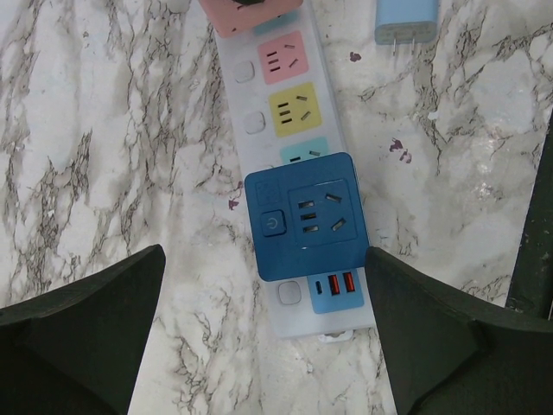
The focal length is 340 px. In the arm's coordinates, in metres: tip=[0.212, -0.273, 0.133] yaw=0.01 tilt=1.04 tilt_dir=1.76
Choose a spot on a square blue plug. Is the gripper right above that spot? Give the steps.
Square blue plug: pixel (304, 205)
Spot straight below the gripper: (281, 255)
Error right in the image ≈ 0.013 m
Error up in the image ≈ 0.026 m
Image right, in the arm's axes = (cos(yaw), sin(yaw)) = (cos(0.01), sin(0.01)) = (1.000, 0.010)
Image up, in the arm's axes = (-sin(yaw), cos(yaw)) = (-0.010, 1.000)
Move = error right × image right + error up × image up = 0.013 × (1.000, 0.010) + 0.026 × (-0.010, 1.000) = (0.013, 0.026) m
New position = tip + move = (0.212, -0.273) + (0.013, 0.026) = (0.225, -0.247) m
Distance to move = √(0.013² + 0.026²) = 0.029 m
Lined up (within 0.02 m)? 0.029 ≥ 0.02, so no
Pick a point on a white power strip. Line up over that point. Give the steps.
White power strip: pixel (273, 65)
Spot straight below the gripper: (281, 255)
Error right in the image ≈ -0.022 m
Error up in the image ≈ 0.140 m
Image right, in the arm's axes = (cos(yaw), sin(yaw)) = (cos(0.01), sin(0.01)) = (1.000, 0.010)
Image up, in the arm's axes = (-sin(yaw), cos(yaw)) = (-0.010, 1.000)
Move = error right × image right + error up × image up = -0.022 × (1.000, 0.010) + 0.140 × (-0.010, 1.000) = (-0.023, 0.140) m
New position = tip + move = (0.212, -0.273) + (-0.023, 0.140) = (0.189, -0.133) m
Distance to move = √((-0.023)² + 0.140²) = 0.142 m
Lined up already (within 0.02 m)? 0.142 ≥ 0.02, so no
